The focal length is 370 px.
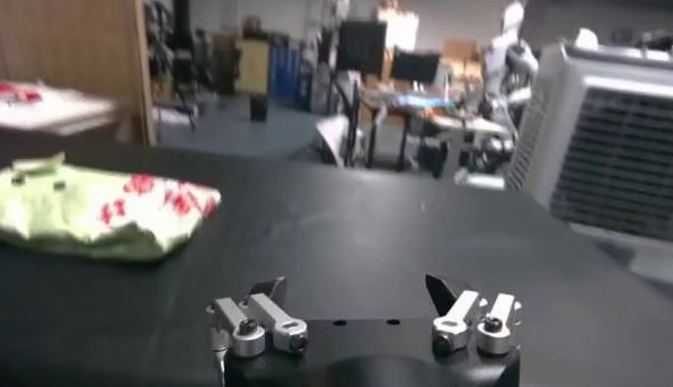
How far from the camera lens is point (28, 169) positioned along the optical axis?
0.472m

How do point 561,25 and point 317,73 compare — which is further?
point 561,25

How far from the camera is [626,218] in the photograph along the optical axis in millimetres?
1152

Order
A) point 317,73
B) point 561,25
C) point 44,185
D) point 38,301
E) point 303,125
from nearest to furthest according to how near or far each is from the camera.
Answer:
point 38,301 → point 44,185 → point 303,125 → point 317,73 → point 561,25

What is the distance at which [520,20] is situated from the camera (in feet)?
8.471

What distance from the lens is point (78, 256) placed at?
389mm

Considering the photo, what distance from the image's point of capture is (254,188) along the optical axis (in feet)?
2.069

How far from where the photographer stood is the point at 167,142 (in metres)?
3.747

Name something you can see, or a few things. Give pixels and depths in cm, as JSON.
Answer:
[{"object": "folded shirt", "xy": [90, 207], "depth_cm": 42.9}]

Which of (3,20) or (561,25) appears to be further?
(561,25)

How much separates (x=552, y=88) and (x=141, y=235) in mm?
1260

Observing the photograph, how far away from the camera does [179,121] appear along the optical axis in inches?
183.27

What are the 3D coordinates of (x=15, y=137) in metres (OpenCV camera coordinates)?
(-0.637, -0.112, 0.735)

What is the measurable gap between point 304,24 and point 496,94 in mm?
5744

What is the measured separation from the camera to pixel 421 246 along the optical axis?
1.667 ft

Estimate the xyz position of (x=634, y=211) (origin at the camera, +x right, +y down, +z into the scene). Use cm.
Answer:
(93.2, 5.6, 114.0)

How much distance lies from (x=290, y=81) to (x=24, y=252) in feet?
25.348

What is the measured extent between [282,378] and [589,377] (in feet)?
1.024
